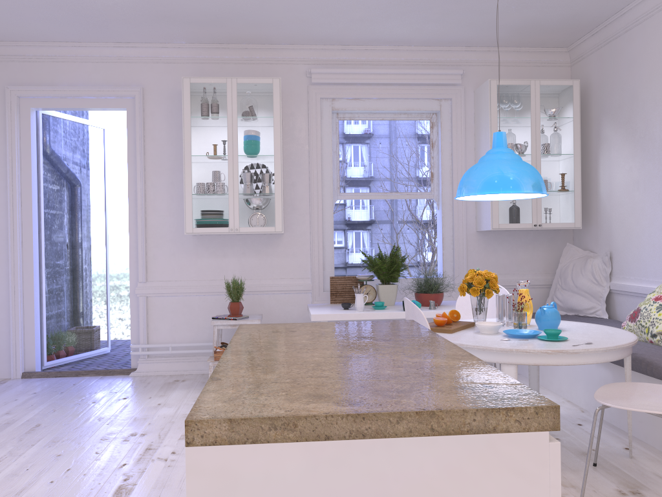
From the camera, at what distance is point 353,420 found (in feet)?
3.23

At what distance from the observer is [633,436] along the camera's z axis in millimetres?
3303

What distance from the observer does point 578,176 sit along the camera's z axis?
16.5ft

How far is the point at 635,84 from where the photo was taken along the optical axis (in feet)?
14.6

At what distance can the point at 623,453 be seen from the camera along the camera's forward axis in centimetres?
304

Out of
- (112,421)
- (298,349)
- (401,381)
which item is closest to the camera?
(401,381)

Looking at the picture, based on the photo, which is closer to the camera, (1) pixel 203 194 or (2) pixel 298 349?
(2) pixel 298 349

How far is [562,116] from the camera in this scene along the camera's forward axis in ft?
16.5

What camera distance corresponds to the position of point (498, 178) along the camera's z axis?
335 centimetres

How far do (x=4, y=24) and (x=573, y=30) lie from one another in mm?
4691

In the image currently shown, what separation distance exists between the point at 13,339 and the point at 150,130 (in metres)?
2.19

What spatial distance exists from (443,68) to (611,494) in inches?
154

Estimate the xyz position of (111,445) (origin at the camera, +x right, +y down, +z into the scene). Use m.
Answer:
(-1.26, 1.13, 3.29)

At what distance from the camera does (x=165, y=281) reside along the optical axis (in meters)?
5.14

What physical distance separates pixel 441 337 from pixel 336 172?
378 centimetres

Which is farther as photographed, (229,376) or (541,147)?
(541,147)

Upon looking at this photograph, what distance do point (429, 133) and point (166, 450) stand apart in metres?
3.69

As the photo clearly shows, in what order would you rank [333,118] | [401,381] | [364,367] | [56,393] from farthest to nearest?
[333,118], [56,393], [364,367], [401,381]

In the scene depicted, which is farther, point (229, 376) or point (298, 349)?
point (298, 349)

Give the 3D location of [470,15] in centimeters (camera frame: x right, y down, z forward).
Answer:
(110, -185, 455)

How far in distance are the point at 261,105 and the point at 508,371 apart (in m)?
3.09

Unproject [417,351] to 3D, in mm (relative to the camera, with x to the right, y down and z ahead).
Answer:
(233, 276, 1536)

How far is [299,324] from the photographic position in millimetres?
2098
